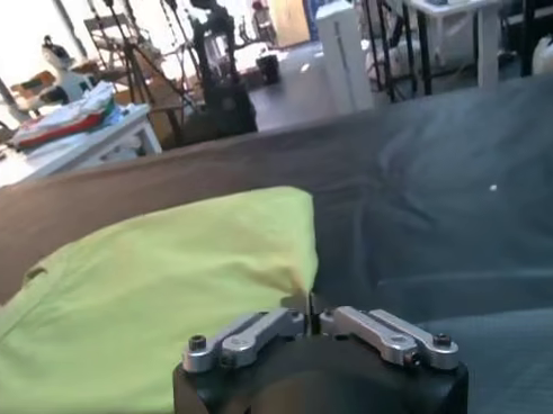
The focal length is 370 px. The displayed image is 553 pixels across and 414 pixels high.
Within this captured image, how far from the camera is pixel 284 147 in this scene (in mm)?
477

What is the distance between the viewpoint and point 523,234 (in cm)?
23.3

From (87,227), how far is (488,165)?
1.427 ft

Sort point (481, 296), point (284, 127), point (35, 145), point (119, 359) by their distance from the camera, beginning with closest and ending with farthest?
point (481, 296) < point (119, 359) < point (284, 127) < point (35, 145)

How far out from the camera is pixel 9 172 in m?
0.893

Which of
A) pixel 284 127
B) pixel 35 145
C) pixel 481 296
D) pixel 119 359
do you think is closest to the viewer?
pixel 481 296

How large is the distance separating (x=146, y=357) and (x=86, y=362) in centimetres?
3.7

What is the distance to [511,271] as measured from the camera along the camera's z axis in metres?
0.213

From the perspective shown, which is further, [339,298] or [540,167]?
[540,167]

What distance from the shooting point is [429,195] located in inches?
11.81

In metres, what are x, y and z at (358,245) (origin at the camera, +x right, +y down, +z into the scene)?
(0.061, 0.029, 0.274)

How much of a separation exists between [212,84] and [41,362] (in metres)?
1.832

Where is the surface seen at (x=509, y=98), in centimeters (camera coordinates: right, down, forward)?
(25.8, -12.0, 40.1)

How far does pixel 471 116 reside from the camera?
1.289 ft

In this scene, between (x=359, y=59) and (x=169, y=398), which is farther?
(x=359, y=59)

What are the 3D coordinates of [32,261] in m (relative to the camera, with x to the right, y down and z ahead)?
(-0.272, 0.061, 0.418)

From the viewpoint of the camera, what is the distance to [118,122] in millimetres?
1163

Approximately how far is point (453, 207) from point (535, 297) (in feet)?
0.316

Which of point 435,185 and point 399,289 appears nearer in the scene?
point 399,289

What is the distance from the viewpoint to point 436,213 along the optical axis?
278mm

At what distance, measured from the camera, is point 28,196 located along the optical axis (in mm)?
639

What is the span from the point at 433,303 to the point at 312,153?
0.258m

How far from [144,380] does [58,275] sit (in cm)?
13.9
